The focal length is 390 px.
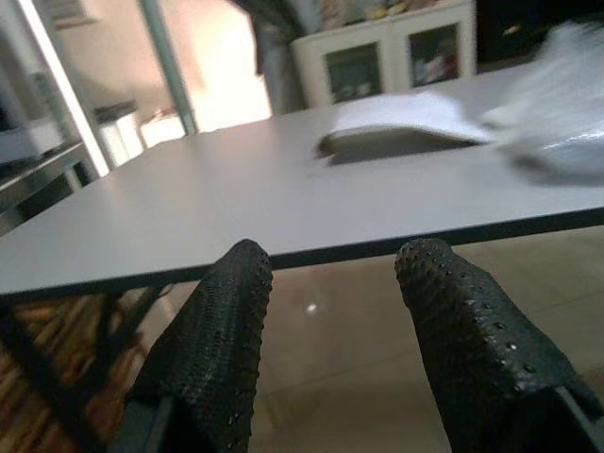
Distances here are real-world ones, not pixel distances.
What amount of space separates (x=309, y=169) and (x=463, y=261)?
43.6 centimetres

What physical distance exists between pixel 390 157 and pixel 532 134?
0.549 ft

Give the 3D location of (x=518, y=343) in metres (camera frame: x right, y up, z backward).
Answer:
(0.033, -0.019, -0.060)

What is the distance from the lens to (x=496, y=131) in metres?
0.459

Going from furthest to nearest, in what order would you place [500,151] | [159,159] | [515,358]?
[159,159]
[500,151]
[515,358]

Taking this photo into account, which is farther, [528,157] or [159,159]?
[159,159]

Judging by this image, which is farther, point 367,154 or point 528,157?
point 367,154

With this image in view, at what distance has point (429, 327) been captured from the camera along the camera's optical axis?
0.259ft

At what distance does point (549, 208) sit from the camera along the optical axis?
0.963 ft

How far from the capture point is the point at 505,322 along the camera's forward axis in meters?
0.063

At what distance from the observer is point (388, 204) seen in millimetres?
360

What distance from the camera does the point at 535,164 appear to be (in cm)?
35.4

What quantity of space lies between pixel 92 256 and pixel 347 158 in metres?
0.323

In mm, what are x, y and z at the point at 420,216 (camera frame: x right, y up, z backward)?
(97, 7, -324)

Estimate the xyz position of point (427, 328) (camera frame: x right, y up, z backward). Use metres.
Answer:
(0.025, -0.022, -0.079)

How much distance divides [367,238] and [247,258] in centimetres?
23.5

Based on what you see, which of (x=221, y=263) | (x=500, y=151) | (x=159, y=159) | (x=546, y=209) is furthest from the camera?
(x=159, y=159)

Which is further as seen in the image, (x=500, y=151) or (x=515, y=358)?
(x=500, y=151)

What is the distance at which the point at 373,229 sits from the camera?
32.2cm

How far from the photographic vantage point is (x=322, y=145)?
1.746 ft

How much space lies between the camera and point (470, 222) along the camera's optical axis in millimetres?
300

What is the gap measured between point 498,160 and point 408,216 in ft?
0.439
